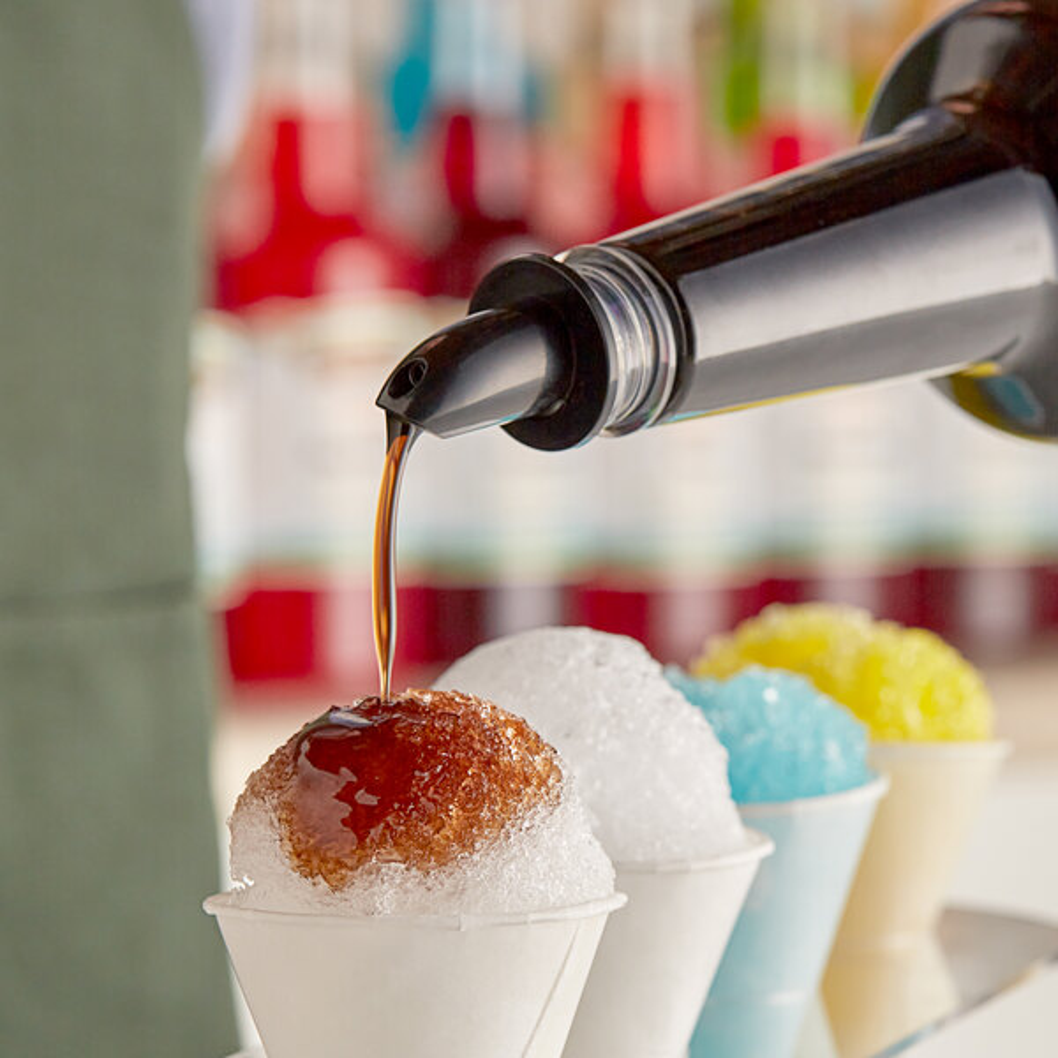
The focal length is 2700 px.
* **the stream of syrup at 385,549 longest dimension:** 52 mm
* **the blue shaved ice at 780,734–the stream of syrup at 385,549 distance:** 145 mm
* **closest to lens, the blue shaved ice at 780,734 or the stream of syrup at 385,549:** the stream of syrup
* **the white paper cone cup at 662,954 distance from viewpoint:** 548 mm
* **nearer item, the paper cone cup rim at 418,921 vs the yellow shaved ice at 864,670:** the paper cone cup rim
* **the yellow shaved ice at 864,670 end-to-end length:** 75 mm
* **the stream of syrup at 385,549 width:** 3 mm
